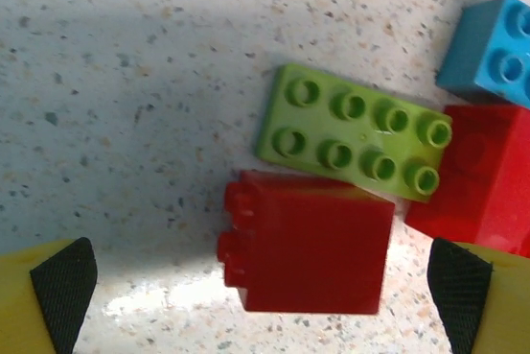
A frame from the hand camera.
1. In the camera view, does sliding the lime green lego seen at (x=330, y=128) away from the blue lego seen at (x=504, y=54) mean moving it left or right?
left
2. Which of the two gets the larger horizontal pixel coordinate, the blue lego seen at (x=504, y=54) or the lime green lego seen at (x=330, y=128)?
the blue lego
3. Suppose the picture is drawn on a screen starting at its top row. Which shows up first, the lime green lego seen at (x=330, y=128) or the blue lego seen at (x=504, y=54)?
the blue lego
